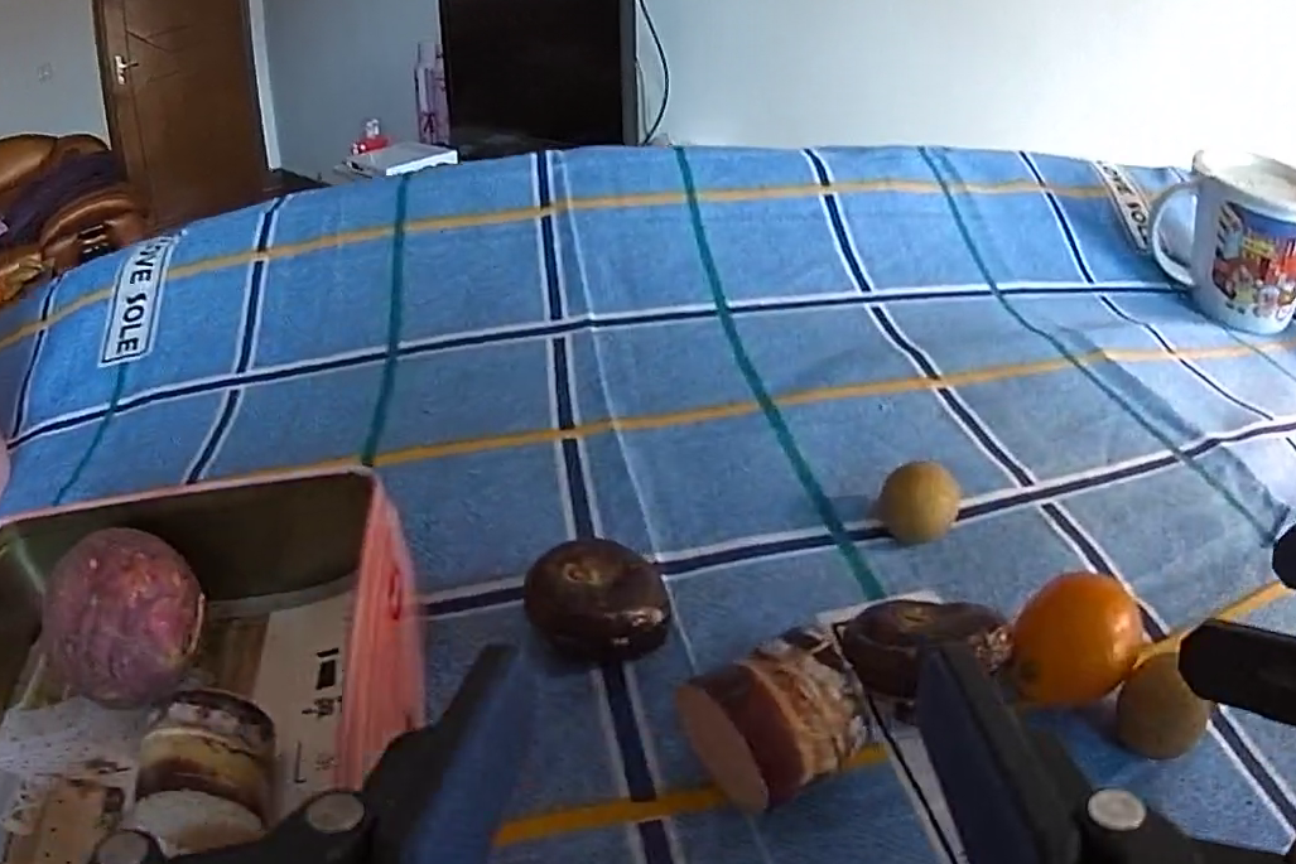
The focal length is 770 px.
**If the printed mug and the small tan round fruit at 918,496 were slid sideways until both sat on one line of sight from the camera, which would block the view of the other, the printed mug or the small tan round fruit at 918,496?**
The small tan round fruit

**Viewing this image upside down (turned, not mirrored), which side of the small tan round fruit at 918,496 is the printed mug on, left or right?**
Left

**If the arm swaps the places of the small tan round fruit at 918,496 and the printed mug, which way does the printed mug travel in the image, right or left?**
Left

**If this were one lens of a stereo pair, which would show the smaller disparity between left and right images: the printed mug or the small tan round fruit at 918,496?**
The printed mug

